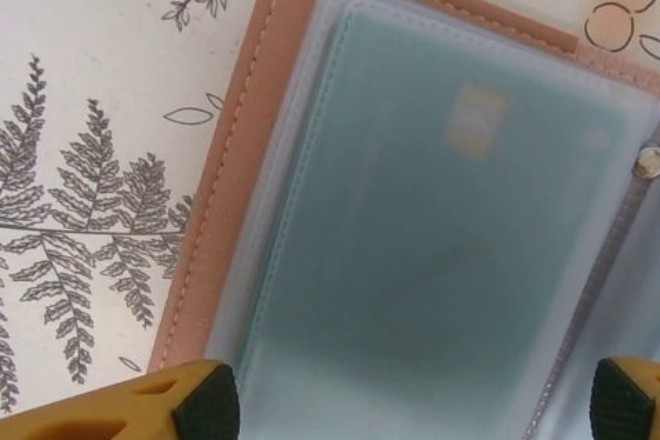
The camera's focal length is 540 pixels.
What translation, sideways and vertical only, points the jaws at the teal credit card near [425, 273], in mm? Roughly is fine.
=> Right 2 mm, up 12 mm.
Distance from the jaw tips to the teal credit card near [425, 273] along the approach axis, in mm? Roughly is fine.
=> 17 mm.
